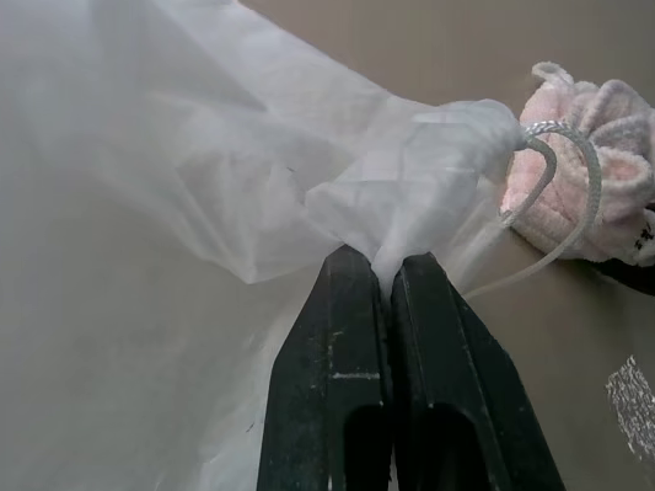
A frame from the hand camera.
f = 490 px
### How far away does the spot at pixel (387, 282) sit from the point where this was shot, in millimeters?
80 millimeters

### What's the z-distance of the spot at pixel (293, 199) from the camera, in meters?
0.111 meters

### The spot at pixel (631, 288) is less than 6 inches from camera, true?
nope

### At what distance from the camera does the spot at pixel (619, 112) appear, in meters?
0.259 meters

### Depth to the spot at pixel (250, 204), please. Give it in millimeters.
111 millimeters

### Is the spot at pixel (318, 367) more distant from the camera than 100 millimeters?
nope

